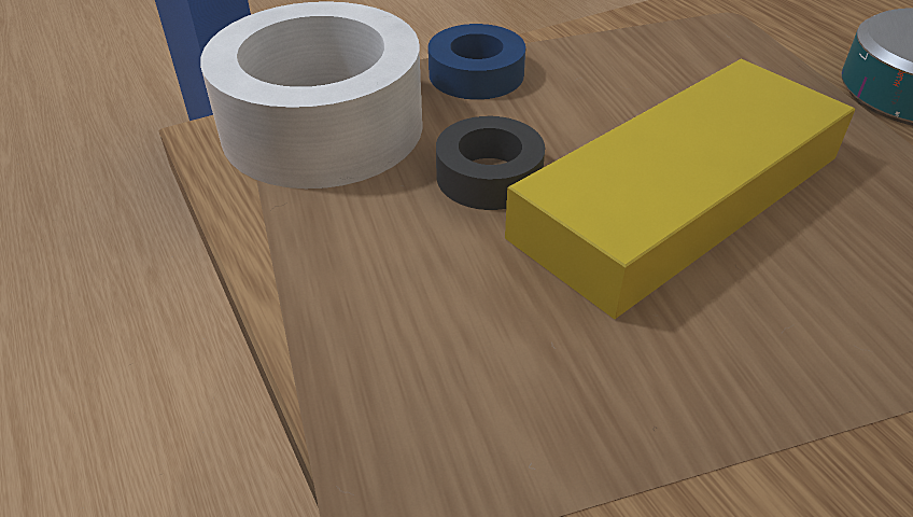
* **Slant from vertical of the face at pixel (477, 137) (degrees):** 0 degrees
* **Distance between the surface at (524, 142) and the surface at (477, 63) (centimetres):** 8 cm
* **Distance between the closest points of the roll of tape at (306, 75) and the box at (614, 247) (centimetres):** 8 cm
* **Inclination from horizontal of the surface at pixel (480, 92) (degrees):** 90 degrees
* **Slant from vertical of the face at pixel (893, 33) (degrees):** 90 degrees
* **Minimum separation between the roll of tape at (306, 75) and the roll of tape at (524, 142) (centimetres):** 2 cm
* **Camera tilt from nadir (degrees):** 47 degrees
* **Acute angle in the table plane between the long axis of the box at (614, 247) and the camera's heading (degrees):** 50 degrees
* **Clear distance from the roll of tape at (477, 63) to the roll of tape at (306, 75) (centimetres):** 2 cm
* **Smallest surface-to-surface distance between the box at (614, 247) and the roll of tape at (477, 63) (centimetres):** 9 cm
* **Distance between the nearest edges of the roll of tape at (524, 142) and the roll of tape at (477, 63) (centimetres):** 5 cm
